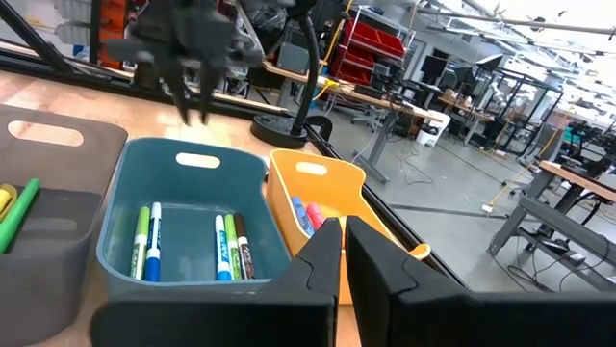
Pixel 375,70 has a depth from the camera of 327 centimeters.
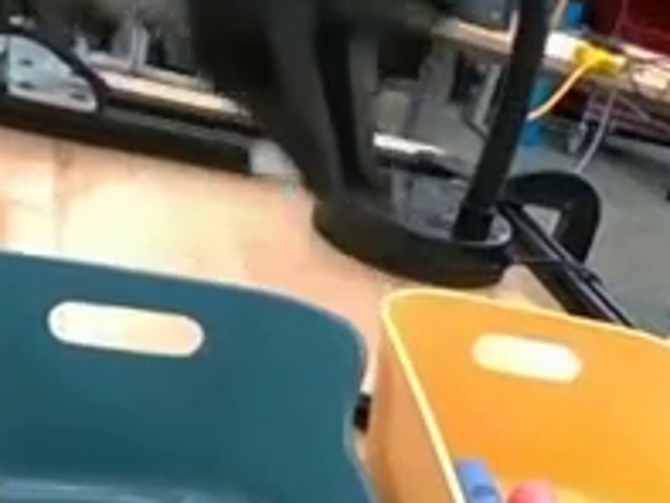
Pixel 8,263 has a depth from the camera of 35 centimeters.
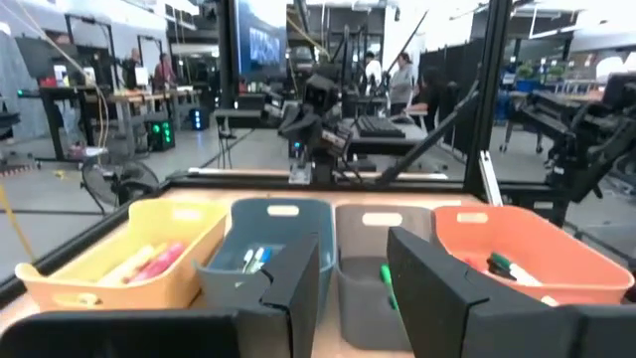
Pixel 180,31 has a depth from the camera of 447 centimeters.
